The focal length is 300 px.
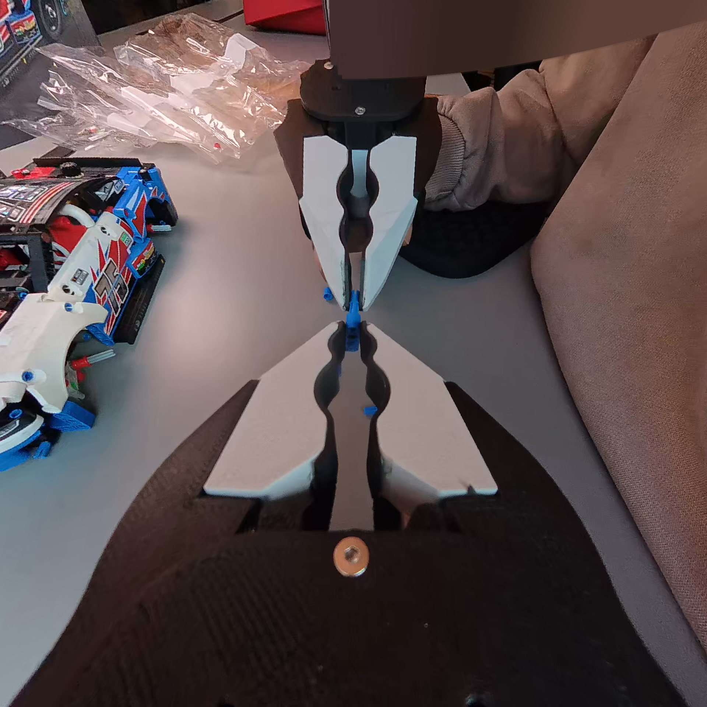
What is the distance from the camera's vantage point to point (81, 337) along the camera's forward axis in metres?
0.209

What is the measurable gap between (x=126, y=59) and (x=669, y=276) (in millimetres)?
672

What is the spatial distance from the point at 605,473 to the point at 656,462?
0.026 meters

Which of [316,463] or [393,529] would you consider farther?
[393,529]

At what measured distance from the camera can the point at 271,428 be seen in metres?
0.079

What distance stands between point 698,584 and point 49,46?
0.711m

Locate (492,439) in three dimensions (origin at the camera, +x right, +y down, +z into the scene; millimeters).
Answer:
(36, 22, 76)

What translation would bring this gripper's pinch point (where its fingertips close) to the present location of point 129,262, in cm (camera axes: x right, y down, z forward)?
(-17.8, -5.8, 8.3)

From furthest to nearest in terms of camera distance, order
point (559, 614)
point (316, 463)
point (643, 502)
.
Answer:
1. point (643, 502)
2. point (316, 463)
3. point (559, 614)

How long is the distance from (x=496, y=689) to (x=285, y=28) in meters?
1.091

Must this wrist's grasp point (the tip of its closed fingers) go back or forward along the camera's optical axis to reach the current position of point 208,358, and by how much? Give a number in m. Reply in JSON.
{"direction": "forward", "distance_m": 0.060}

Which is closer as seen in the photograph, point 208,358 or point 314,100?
point 314,100

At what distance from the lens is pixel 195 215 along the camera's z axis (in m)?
0.317

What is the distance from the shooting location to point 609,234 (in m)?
0.203

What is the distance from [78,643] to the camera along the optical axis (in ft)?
0.144

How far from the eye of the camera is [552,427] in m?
0.192

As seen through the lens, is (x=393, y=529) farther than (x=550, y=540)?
Yes

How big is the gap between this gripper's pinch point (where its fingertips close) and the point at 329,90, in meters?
0.140

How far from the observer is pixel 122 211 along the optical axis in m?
0.234

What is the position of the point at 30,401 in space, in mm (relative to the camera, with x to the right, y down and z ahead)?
(-171, 25, 157)

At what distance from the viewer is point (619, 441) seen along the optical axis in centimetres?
17.0

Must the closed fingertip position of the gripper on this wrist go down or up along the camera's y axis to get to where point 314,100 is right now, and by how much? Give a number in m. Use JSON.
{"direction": "up", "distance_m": 0.130}

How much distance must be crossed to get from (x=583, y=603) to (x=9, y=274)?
29.5 centimetres

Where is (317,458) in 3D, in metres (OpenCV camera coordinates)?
(-0.008, 0.025, 0.071)

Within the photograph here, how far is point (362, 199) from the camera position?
20.2cm

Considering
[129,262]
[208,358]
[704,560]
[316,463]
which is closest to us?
[316,463]

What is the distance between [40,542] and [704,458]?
1.065ft
